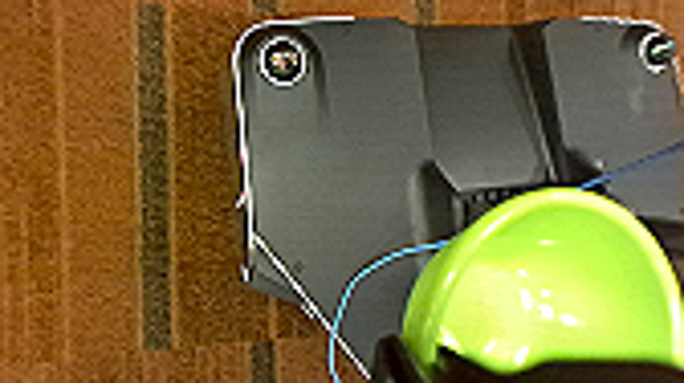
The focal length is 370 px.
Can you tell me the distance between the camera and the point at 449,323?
0.472ft

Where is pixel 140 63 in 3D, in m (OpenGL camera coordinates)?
(-0.357, 0.228, -0.654)

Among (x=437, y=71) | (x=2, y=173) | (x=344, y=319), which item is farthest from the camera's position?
(x=2, y=173)

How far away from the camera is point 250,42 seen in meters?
0.420

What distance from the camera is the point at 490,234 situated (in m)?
0.125

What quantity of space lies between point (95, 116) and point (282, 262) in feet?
1.582

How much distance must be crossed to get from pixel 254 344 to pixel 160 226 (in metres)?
0.280

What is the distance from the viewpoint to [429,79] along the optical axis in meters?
0.494

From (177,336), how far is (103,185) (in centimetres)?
29.8

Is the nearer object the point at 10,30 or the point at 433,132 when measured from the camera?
the point at 433,132

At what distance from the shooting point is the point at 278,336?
709 mm

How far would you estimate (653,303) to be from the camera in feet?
0.402

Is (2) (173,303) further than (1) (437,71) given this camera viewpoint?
Yes

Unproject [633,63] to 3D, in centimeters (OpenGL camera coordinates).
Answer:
(42.1, 18.6, -53.3)

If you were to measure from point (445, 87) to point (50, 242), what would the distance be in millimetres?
689

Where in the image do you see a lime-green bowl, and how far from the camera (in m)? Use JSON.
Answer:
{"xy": [551, 287], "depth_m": 0.141}

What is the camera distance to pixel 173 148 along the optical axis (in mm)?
666

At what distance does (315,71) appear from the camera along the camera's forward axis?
0.436 meters
